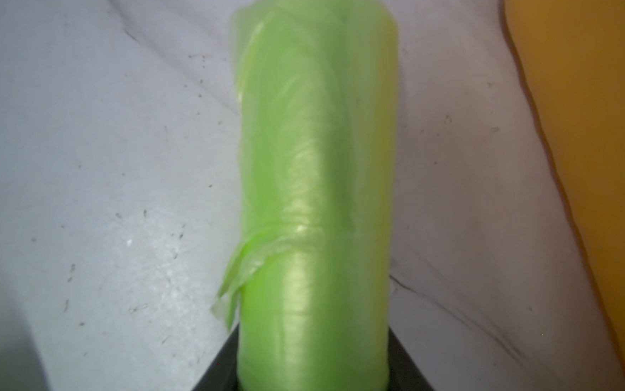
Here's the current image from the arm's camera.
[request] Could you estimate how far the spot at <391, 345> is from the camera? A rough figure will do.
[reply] I'd say 7 cm.
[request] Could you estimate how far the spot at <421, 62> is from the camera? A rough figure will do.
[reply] The camera is 11 cm from the spot at <421, 62>.
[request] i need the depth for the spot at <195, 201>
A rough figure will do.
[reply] About 10 cm.
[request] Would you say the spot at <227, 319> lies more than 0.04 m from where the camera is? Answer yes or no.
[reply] Yes.
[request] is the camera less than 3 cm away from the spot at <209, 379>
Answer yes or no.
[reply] No.
